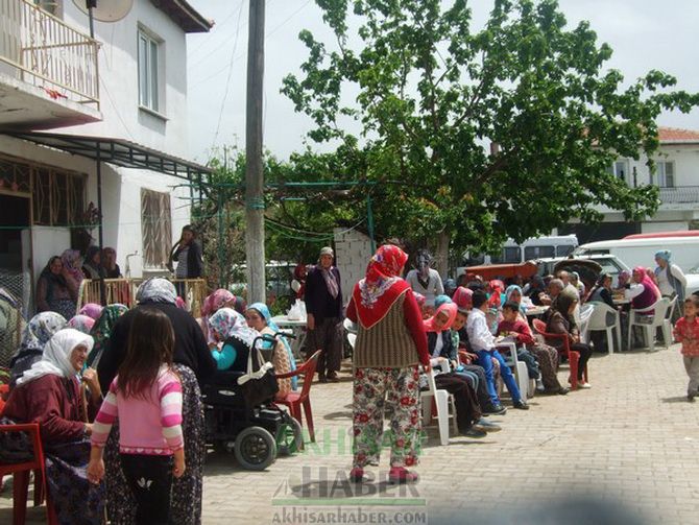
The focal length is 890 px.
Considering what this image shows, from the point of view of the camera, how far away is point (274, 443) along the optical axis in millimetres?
7527

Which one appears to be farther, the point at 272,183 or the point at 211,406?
the point at 272,183

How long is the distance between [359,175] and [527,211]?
3.55 m

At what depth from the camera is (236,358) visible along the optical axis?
25.1 feet

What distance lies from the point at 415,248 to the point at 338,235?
1.97 meters

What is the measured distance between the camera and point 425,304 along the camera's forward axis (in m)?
11.3

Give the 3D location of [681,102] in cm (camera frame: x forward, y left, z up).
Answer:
(1866, -697, 335)

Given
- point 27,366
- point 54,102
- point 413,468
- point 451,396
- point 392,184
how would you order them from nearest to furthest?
1. point 27,366
2. point 413,468
3. point 451,396
4. point 54,102
5. point 392,184

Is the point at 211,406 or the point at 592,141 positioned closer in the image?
the point at 211,406

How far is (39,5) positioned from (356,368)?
736 centimetres

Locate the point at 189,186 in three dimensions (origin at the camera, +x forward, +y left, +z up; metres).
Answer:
(15.30, 2.76, 1.31)

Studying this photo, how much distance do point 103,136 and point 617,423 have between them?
8781mm

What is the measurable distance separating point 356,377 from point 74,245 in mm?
7605

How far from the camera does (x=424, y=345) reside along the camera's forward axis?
279 inches

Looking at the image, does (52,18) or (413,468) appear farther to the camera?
(52,18)

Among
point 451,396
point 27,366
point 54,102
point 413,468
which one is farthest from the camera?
point 54,102

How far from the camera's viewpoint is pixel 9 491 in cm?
689

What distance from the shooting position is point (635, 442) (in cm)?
856

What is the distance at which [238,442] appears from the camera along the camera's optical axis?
756 cm

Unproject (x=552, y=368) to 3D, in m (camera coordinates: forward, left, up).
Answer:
(11.52, -2.63, -1.38)

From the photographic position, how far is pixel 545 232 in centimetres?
1856

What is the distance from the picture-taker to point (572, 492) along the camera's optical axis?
588 cm

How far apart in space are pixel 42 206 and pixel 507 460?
26.0 feet
